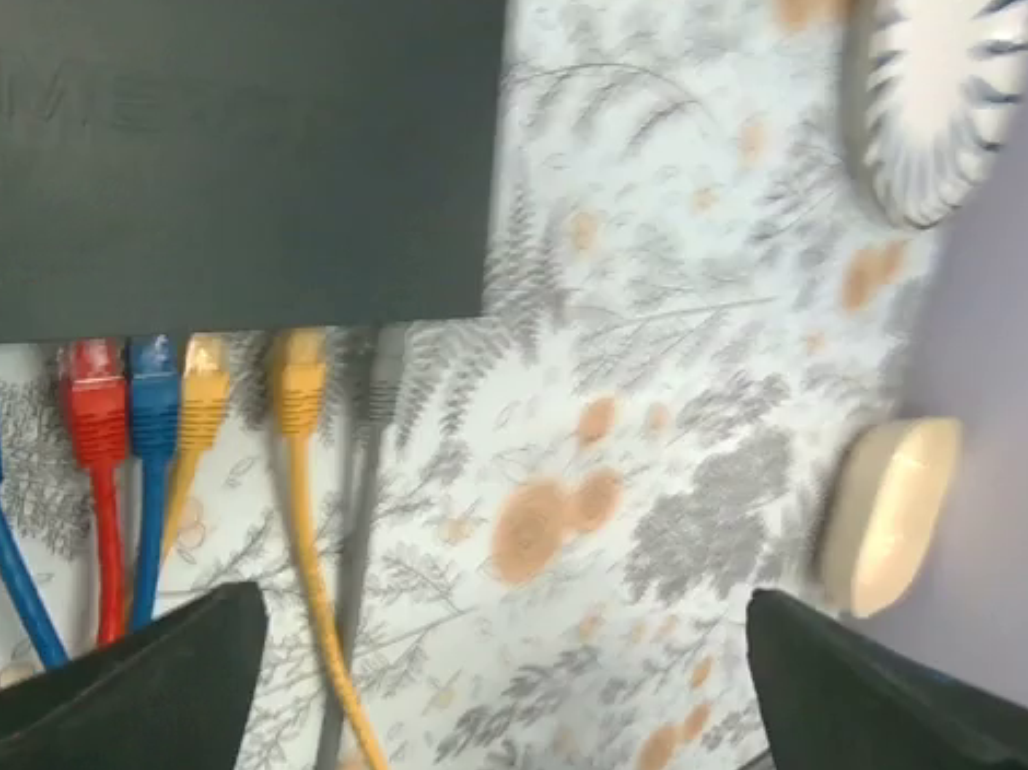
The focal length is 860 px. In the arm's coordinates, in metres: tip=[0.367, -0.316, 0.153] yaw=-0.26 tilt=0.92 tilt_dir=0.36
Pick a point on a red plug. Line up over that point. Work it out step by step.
Red plug: at (92, 364)
Going straight down, the gripper lands at: (179, 450)
Offset right in the picture ≈ -0.019 m
Offset up in the picture ≈ 0.027 m
Picture right, in the arm's axes = (cos(yaw), sin(yaw)) = (cos(-0.26), sin(-0.26)) = (0.966, -0.257)
Picture up, in the arm's axes = (-sin(yaw), cos(yaw)) = (0.257, 0.966)
Move = offset right × picture right + offset up × picture up = -0.019 × (0.966, -0.257) + 0.027 × (0.257, 0.966) = (-0.011, 0.031) m
Goal = tip + move = (0.367, -0.316) + (-0.011, 0.031) = (0.356, -0.285) m
Distance to move = √((-0.011)² + 0.031²) = 0.033 m
Already lined up (within 0.02 m)? 0.033 ≥ 0.02, so no
